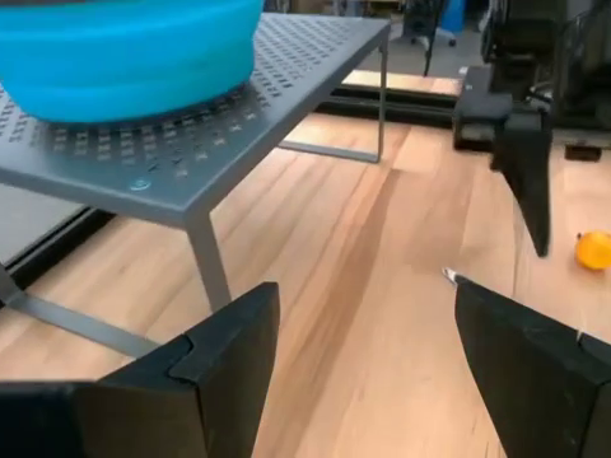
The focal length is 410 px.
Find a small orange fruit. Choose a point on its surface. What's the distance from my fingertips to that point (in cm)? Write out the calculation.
Where the fingertips would meet: at (371, 304), depth ≈ 11.0 cm
Small orange fruit: at (598, 249), depth ≈ 33.0 cm
Ahead = object depth − fingertip depth = 33.0 − 11.0 = 22.0 cm
Right of the fingertips ≈ 20.4 cm
Down from the fingertips ≈ -0.5 cm
Distance = √(ahead² + right² + down²) = √(22.0² + 20.4² + (-0.5)²) = 30.0 cm
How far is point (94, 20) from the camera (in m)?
0.167
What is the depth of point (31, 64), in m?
0.182
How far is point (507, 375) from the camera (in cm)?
8.2
